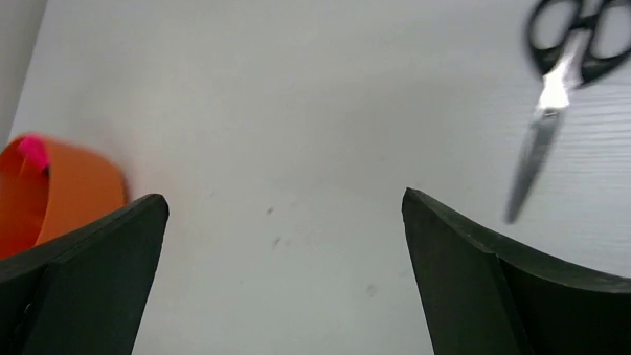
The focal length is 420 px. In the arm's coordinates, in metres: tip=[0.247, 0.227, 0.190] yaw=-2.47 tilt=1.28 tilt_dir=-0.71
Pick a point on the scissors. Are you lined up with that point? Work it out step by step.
Scissors: at (569, 65)
Going straight down, the gripper lands at: (421, 245)
Gap right in the image ~ 0.109 m
Gap up in the image ~ 0.103 m
Image right, in the arm's axes = (cos(yaw), sin(yaw)) = (cos(-2.47), sin(-2.47)) = (-0.783, -0.622)
Image up, in the arm's axes = (-sin(yaw), cos(yaw)) = (0.622, -0.783)
Move = gap right * image right + gap up * image up = 0.109 * (-0.783, -0.622) + 0.103 * (0.622, -0.783) = (-0.021, -0.148) m
New position = tip + move = (0.247, 0.227) + (-0.021, -0.148) = (0.226, 0.079) m
Length of the move = sqrt((-0.021)**2 + (-0.148)**2) = 0.149 m
Lined up (within 0.02 m)? 0.149 >= 0.02, so no
